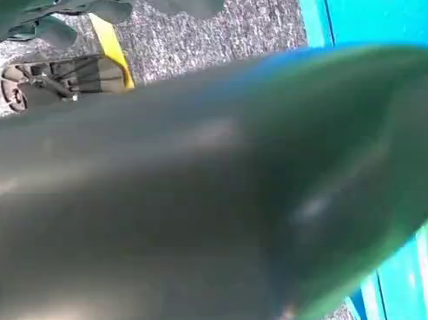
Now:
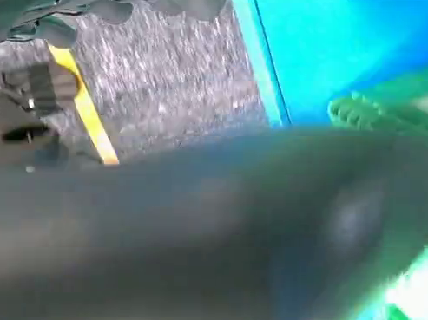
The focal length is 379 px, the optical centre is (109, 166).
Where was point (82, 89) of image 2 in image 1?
[129, 85]
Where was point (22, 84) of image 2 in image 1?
[69, 76]
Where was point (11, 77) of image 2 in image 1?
[59, 68]
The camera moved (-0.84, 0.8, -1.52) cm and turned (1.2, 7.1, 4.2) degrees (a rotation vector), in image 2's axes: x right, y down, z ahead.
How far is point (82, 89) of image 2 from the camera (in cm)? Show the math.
Same point in image 1: (129, 85)
Lens distortion: small
Without the rotation = (129, 85) rotated by (-1.2, -7.1, -4.2) degrees = (76, 94)
Disparity in x = 76 - 82 = -6 px, too small to triangulate
Depth by eye ~ 69.4 cm
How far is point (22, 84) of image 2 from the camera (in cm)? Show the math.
Same point in image 1: (69, 76)
Lens distortion: small
Without the rotation = (69, 76) rotated by (-1.2, -7.1, -4.2) degrees = (15, 87)
Disparity in x = 15 - 22 = -7 px, too small to triangulate
Depth by eye ~ 65.6 cm
